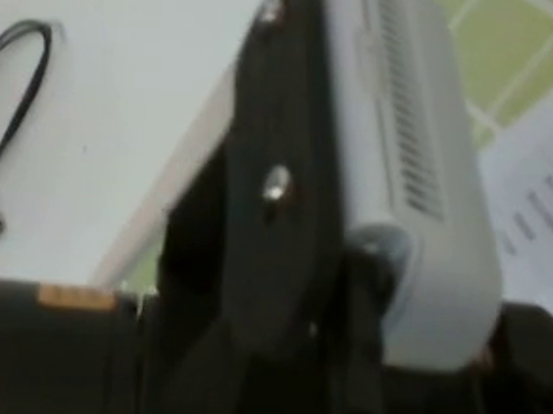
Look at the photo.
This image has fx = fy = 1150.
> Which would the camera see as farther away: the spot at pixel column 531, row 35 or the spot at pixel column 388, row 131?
spot at pixel column 531, row 35
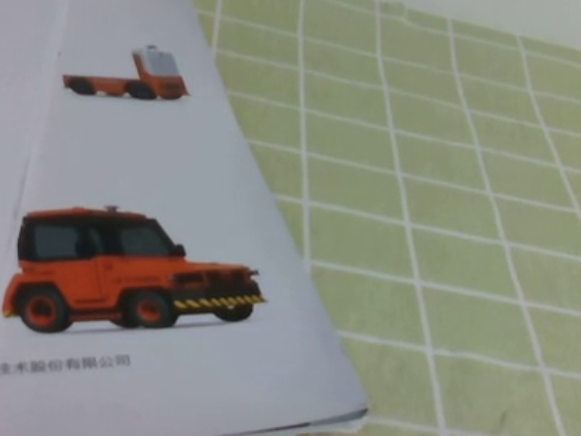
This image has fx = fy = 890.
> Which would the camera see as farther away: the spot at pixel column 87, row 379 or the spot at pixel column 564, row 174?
spot at pixel column 564, row 174
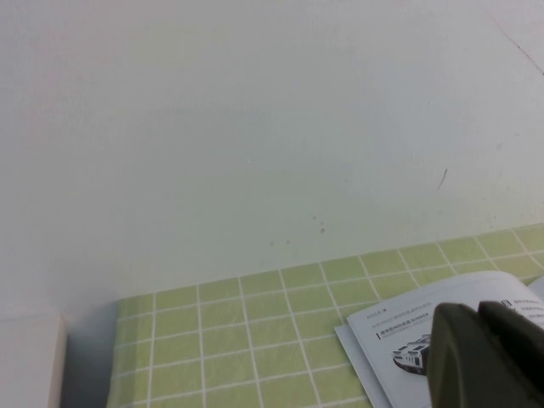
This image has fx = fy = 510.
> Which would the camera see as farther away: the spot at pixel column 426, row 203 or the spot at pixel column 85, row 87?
spot at pixel column 426, row 203
